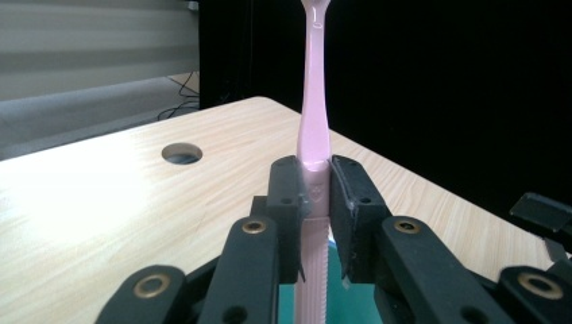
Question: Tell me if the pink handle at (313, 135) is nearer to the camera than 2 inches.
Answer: no

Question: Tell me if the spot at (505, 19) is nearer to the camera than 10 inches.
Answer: no

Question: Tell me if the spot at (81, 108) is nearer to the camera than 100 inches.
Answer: yes

